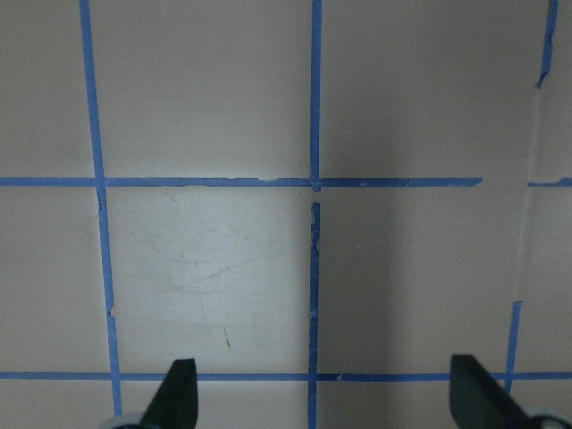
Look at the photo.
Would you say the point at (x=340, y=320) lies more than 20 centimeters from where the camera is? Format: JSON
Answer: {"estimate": true}
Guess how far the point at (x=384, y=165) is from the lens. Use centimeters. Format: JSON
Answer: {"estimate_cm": 45}
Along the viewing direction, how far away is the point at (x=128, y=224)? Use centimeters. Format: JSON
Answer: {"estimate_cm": 46}
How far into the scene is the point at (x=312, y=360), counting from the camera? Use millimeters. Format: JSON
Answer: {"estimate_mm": 498}
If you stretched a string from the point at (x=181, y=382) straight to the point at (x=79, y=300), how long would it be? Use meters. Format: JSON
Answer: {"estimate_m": 0.42}
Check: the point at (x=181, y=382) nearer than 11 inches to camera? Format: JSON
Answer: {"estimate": true}
